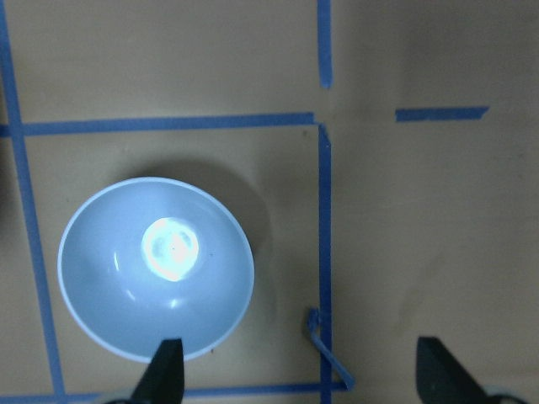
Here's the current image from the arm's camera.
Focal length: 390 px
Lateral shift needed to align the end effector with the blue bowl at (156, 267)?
left by 4.3 in
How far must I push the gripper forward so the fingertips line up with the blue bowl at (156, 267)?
6.6 in
